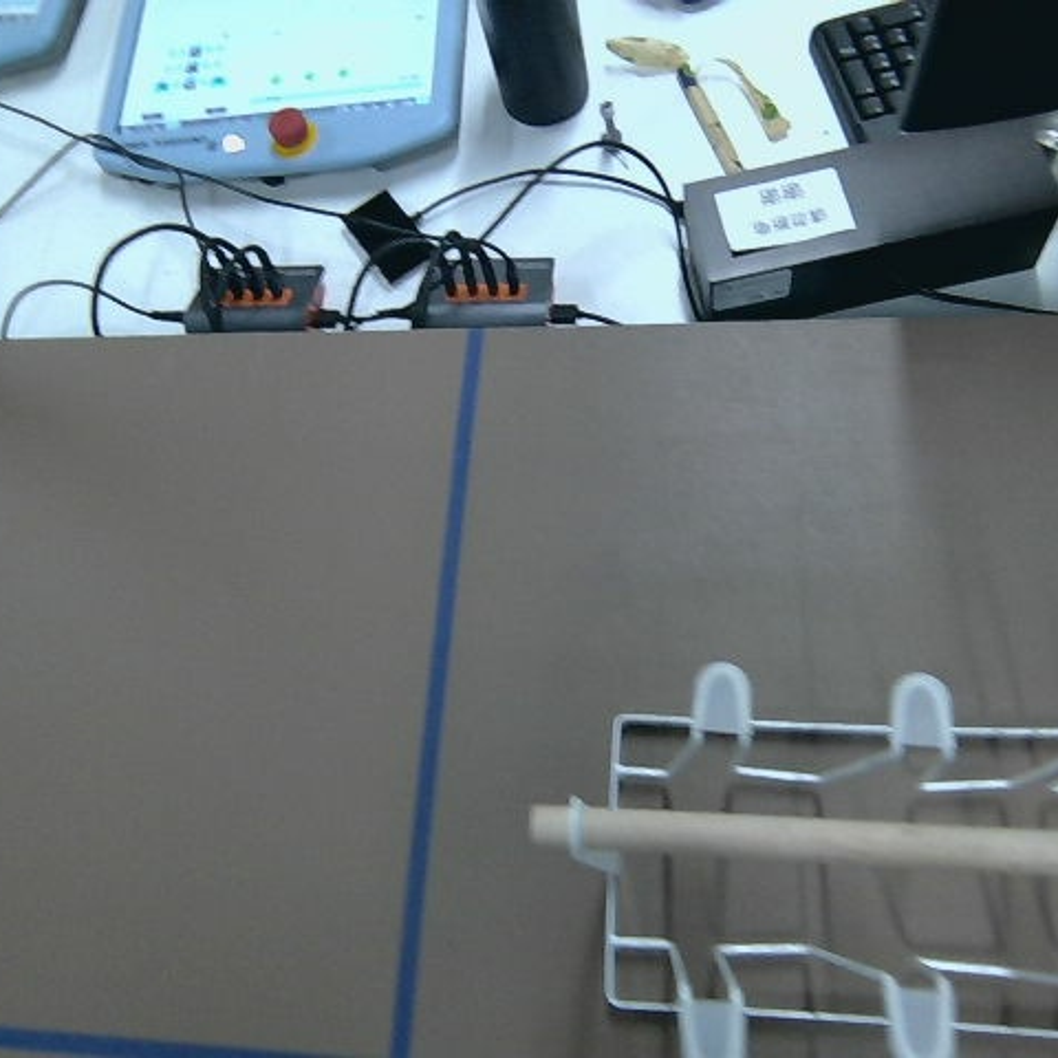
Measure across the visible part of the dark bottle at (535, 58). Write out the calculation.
True size ≈ 6.7 cm
Edges: (494, 65), (583, 51)
Size in the image = sqrt((583 - 494)^2 + (65 - 51)^2) = 90 px
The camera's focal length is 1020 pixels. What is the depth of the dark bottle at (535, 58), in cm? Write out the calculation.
Distance = focal length * true size / size in the image = 1020 * 6.7 / 90 = 75.9 cm
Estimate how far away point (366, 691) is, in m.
0.543
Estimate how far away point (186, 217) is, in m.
0.808
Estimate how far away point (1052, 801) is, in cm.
47.9
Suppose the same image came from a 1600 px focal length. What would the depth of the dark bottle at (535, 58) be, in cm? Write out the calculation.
Distance = focal length * true size / size in the image = 1600 * 6.7 / 90 = 119.1 cm
